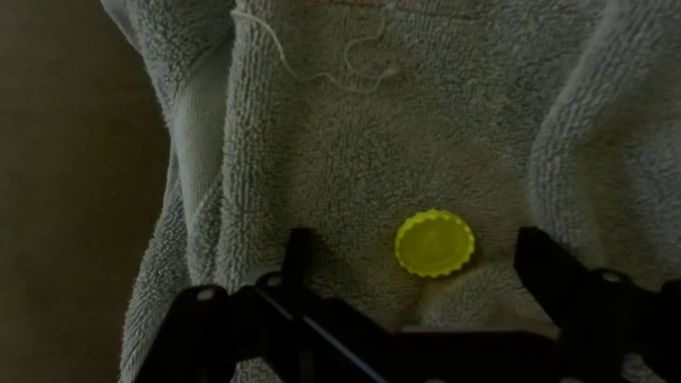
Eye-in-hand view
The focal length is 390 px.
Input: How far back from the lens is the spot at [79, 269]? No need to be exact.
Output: 0.21m
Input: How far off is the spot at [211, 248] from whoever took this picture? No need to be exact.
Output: 0.15m
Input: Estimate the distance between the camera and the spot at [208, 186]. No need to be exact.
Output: 0.15m
